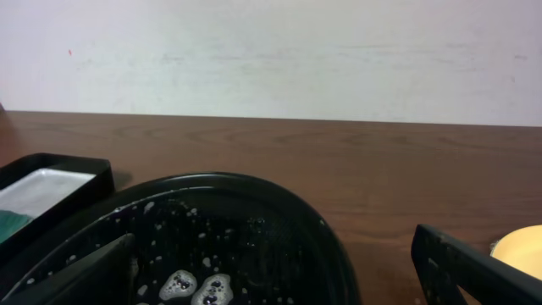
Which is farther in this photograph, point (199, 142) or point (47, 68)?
point (47, 68)

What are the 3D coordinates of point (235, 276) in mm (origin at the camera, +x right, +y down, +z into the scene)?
(-34, 127, 279)

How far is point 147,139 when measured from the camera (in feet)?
1.944

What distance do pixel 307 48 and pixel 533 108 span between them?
0.442 m

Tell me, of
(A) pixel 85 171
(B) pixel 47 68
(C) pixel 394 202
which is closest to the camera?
(C) pixel 394 202

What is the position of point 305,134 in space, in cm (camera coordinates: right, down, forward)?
(7.5, -3.5, 56.4)

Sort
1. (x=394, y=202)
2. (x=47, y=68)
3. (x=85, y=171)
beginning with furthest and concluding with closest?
(x=47, y=68) → (x=85, y=171) → (x=394, y=202)

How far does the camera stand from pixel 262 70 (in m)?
0.597

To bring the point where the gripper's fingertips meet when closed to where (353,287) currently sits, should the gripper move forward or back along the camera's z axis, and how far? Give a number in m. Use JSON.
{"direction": "forward", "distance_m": 0.155}

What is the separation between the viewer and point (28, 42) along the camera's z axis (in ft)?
2.302

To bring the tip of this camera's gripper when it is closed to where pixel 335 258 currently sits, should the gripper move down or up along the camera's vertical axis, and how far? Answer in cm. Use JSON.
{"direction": "down", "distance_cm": 7.5}

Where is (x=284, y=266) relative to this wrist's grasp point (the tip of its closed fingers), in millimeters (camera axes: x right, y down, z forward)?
(16, 85, 190)

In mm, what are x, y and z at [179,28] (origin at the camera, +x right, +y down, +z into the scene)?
(-194, -266, 592)

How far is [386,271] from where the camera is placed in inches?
10.96

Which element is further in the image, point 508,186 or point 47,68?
point 47,68

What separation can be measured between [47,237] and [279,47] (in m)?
0.490

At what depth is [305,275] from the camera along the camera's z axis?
274 millimetres

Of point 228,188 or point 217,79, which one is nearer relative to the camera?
point 228,188

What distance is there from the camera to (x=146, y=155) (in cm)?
52.7

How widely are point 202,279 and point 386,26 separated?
514mm

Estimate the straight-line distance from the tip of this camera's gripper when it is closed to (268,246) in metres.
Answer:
0.227

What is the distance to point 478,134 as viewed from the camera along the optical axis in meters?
0.515

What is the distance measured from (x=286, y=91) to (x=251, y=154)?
186mm

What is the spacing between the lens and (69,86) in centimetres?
74.3

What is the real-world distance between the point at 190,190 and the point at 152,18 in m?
0.419

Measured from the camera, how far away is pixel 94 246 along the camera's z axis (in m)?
0.325

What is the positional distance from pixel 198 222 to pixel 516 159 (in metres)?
0.498
